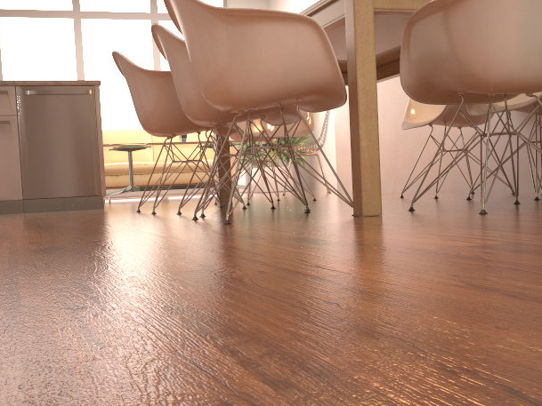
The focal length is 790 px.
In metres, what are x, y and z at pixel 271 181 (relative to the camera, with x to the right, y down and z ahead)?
(0.01, -0.26, 9.63)

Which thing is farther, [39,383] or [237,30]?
[237,30]

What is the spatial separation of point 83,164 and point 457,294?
4.87 m

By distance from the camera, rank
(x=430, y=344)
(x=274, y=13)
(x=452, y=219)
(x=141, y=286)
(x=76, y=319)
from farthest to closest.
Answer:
1. (x=274, y=13)
2. (x=452, y=219)
3. (x=141, y=286)
4. (x=76, y=319)
5. (x=430, y=344)

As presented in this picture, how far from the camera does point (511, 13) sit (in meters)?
2.57

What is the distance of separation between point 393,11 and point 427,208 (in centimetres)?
82

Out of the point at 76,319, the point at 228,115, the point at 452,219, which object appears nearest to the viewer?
the point at 76,319

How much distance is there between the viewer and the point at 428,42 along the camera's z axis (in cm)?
279

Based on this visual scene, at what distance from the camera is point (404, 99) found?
6011 mm

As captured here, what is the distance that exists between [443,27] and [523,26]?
265 millimetres

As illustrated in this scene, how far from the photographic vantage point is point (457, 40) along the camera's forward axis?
2657 millimetres

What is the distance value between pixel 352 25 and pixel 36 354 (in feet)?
7.27

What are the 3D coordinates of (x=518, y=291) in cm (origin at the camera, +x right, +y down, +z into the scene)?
(28, 10, 88)

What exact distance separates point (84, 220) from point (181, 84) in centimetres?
76

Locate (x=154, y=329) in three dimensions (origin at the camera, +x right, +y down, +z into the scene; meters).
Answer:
(-0.11, 0.12, 0.77)

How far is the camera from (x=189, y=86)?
347 cm

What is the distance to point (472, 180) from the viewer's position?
4.87 metres

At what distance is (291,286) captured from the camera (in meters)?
1.02

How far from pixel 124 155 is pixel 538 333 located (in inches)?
354

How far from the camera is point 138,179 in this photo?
8.88 meters

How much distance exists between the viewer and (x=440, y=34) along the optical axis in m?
2.72

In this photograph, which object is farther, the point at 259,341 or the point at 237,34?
the point at 237,34

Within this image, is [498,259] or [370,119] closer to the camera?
[498,259]
